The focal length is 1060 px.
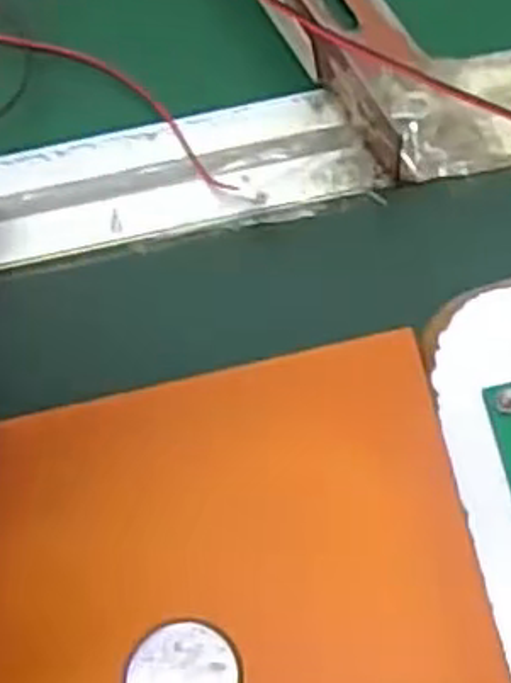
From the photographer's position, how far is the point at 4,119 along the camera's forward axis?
0.386 metres

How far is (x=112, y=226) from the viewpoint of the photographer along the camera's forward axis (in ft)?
1.150

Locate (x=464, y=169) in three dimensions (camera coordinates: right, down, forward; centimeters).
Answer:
(6.9, -5.7, 34.4)

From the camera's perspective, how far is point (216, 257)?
34.8 cm

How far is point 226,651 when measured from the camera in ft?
0.899

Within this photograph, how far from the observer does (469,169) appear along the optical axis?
344mm

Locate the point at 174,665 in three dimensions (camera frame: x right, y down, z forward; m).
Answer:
(-0.020, 0.081, 0.271)

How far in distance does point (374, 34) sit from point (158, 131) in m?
0.083

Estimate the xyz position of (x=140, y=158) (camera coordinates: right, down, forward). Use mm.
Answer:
(-39, -62, 362)

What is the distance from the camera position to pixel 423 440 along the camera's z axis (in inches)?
11.56

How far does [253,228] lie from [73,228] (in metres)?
0.058

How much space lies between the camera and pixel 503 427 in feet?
0.954

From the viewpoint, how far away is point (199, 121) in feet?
1.194

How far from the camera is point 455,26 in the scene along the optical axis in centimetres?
57.2
